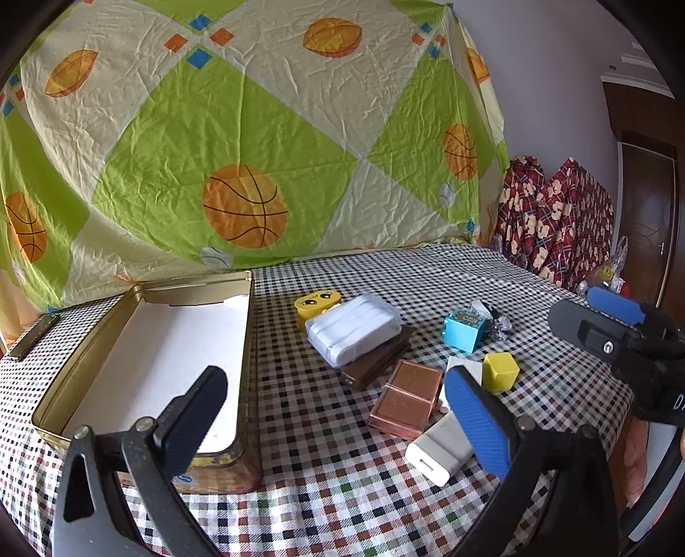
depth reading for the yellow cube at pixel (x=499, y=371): 19.3 cm.
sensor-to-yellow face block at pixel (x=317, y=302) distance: 31.0 cm.
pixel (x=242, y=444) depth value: 12.0 cm.
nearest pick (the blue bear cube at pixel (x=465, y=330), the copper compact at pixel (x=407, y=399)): The copper compact.
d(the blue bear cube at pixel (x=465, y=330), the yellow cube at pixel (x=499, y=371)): 6.9 cm.
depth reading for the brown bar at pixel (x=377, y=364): 22.3 cm.
